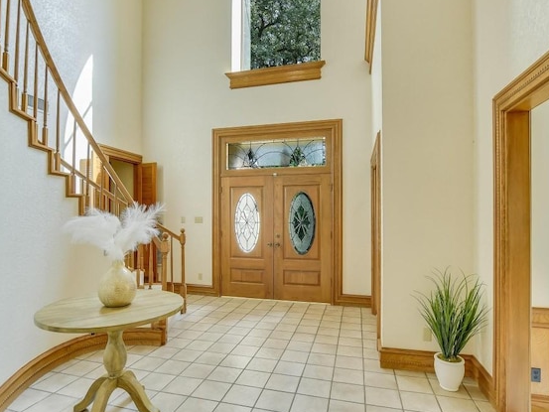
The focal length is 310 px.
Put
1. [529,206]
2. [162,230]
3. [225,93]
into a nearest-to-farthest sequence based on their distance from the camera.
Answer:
1. [529,206]
2. [162,230]
3. [225,93]

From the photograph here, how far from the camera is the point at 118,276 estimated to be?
1936 mm

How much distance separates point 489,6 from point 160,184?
15.8ft

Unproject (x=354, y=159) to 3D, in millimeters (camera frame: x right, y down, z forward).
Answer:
(1176, -675, 4566)

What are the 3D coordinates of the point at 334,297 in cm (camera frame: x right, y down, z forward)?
(88, 136, 454)

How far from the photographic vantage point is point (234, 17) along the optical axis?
530 centimetres

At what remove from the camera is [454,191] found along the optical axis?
2544mm

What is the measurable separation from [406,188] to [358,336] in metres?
1.72

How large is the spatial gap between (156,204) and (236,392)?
3.69 meters

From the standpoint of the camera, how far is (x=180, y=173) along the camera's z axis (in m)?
5.33

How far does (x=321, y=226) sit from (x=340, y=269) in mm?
687

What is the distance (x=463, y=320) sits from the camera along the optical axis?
2.26m

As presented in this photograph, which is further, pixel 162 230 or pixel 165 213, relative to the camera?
pixel 165 213

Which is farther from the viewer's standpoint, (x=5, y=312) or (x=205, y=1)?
(x=205, y=1)

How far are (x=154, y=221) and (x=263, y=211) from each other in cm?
289

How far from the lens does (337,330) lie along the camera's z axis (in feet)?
11.5

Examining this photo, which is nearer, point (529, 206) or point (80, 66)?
point (529, 206)

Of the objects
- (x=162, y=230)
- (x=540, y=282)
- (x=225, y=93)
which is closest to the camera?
(x=540, y=282)

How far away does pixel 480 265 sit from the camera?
2358mm

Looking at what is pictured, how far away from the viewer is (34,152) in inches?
95.2

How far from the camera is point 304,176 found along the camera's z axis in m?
4.77

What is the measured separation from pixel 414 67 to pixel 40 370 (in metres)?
3.90

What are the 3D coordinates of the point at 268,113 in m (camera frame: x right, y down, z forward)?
(-0.09, -1.45, 4.95)
